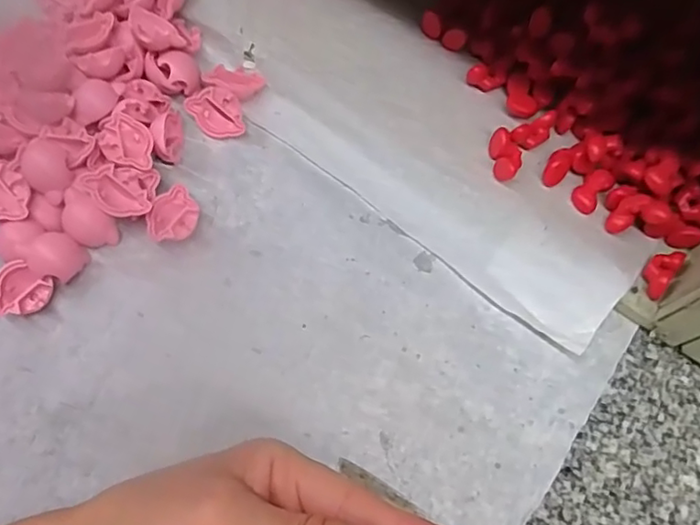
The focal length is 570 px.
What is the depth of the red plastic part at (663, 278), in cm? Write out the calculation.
Edges: (683, 252), (650, 299)
Actual size ≈ 3.3 cm
Size in pixels = √((683 − 650)² + (299 − 252)²) = 57 px
Distance = focal length × actual size ÷ size in pixels = 570 × 3.3 ÷ 57 = 33.0 cm
